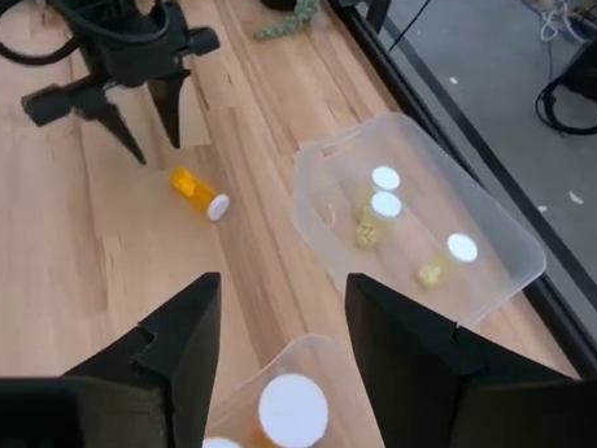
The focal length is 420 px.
**Question:** If a fog effect that thickens with distance were added to this image, which of the white cap near (293, 410) or the small amber bottle near (209, 201) would look more washed out?
**Answer:** the small amber bottle

**Question:** If a depth map placed the white cap near (293, 410) at the distance where the small amber bottle near (209, 201) really is, would the mapped distance for the white cap near (293, 410) be too high or too low?
**Answer:** too high

